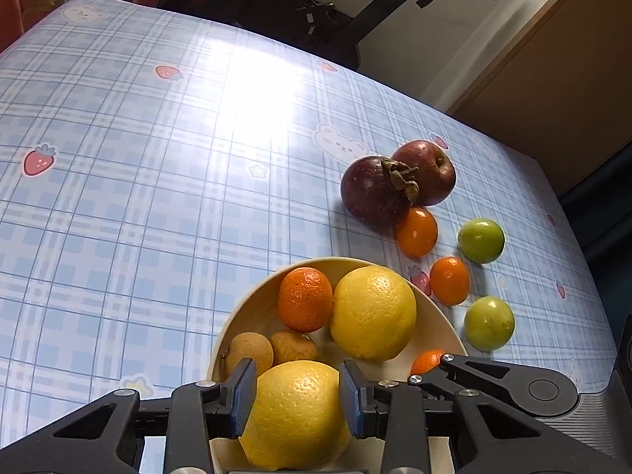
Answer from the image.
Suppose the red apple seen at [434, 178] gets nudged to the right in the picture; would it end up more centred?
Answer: no
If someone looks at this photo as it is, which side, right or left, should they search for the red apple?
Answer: right
